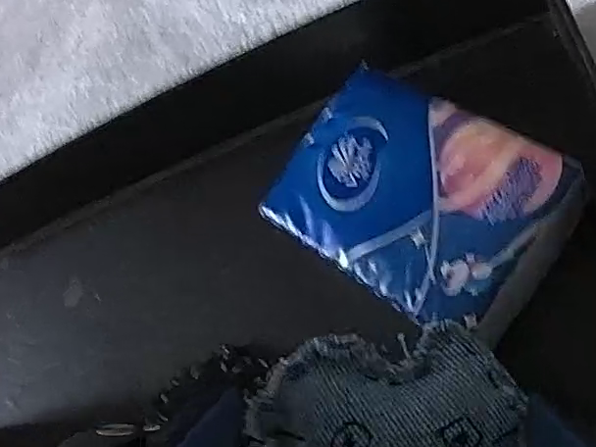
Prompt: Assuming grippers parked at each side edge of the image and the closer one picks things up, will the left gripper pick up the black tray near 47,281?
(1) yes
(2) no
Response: 1

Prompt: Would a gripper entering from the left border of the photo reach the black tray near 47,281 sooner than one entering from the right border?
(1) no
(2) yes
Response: 2

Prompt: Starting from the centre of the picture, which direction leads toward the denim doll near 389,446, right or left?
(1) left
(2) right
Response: 2

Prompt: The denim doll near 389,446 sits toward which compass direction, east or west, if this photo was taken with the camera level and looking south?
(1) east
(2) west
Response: 2

